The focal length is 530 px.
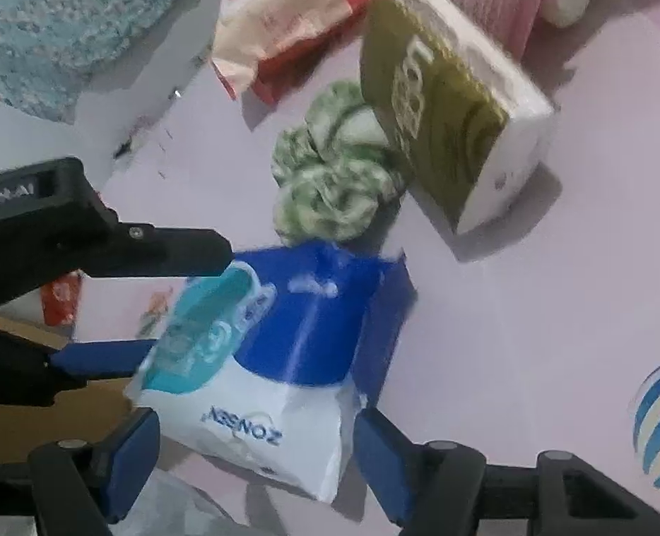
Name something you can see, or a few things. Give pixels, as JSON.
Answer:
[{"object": "white bag", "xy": [190, 515]}]

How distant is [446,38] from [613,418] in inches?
5.18

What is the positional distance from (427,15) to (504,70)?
1.37 inches

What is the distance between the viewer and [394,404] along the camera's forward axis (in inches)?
8.44

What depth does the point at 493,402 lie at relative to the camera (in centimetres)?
18.2

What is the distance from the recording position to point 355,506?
207mm

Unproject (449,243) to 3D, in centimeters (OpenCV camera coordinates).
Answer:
(5.1, -1.1, 22.4)

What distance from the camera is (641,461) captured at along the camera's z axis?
5.27 inches

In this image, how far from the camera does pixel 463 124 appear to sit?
16.3 cm

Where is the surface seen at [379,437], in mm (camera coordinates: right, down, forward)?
(11, 35, 107)

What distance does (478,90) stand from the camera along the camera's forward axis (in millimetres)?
152

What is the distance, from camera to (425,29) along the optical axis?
16.2cm

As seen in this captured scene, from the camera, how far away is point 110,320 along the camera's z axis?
0.535m

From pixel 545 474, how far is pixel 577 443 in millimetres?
86

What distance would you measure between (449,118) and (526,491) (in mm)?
124
